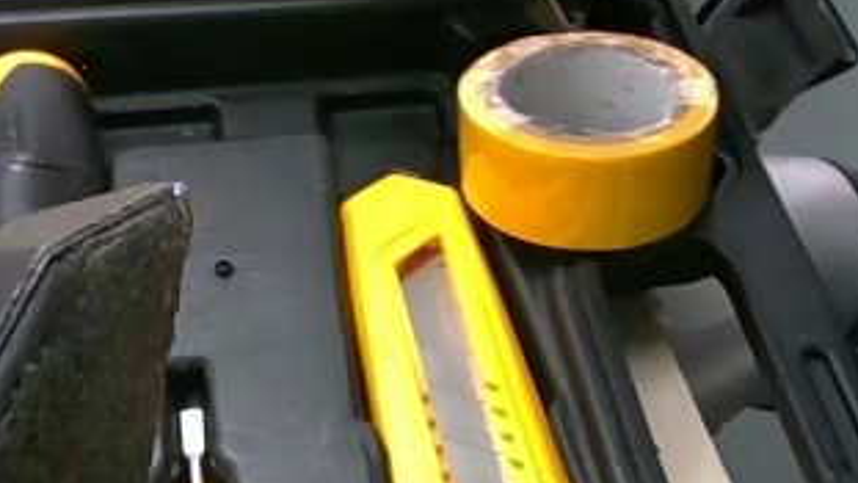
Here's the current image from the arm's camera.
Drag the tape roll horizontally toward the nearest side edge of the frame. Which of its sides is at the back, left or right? Left
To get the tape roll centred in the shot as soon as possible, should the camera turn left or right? Right
